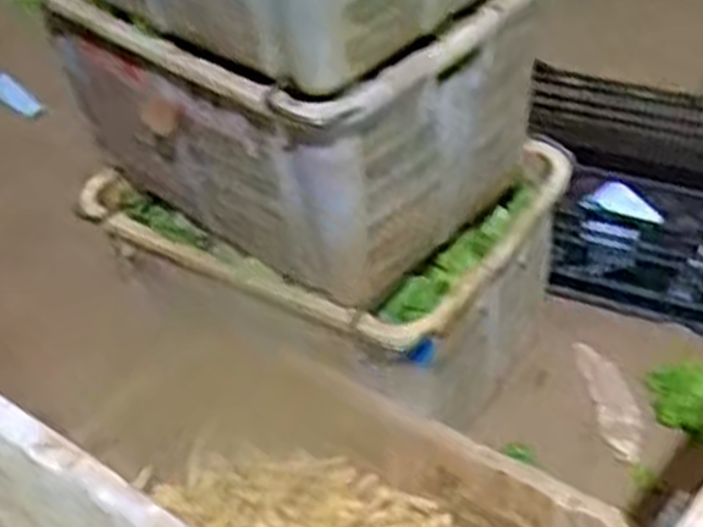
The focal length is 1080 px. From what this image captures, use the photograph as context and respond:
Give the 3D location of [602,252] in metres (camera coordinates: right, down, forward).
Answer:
(0.447, -0.019, 1.923)

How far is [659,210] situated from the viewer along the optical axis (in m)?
2.08

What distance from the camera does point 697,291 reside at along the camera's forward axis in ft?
5.81

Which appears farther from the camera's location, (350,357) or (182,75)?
(350,357)

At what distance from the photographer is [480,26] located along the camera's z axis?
1.33 meters

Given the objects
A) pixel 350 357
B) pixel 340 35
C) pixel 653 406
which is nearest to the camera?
pixel 340 35

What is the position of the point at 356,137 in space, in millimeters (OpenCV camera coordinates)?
(6, -148, 1280)

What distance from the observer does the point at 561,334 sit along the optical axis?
6.036 feet

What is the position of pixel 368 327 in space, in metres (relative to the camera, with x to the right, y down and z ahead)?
(0.022, 0.086, 1.440)

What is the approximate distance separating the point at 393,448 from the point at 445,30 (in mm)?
560

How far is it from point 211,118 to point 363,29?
0.874ft

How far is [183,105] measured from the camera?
142.9cm

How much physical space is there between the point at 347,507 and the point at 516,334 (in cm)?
55.7

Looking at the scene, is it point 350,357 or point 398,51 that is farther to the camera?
point 350,357

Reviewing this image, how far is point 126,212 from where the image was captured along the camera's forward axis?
5.809 ft

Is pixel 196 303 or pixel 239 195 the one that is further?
pixel 196 303

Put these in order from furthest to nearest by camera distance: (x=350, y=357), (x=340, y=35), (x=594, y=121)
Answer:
(x=594, y=121), (x=350, y=357), (x=340, y=35)

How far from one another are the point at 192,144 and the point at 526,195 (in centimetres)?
53.0

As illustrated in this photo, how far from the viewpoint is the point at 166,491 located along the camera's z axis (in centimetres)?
144.2

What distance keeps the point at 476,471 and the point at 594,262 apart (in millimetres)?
751

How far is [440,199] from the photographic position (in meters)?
1.44

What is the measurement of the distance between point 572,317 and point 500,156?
1.385 feet

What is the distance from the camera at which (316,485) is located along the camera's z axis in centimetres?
139.4
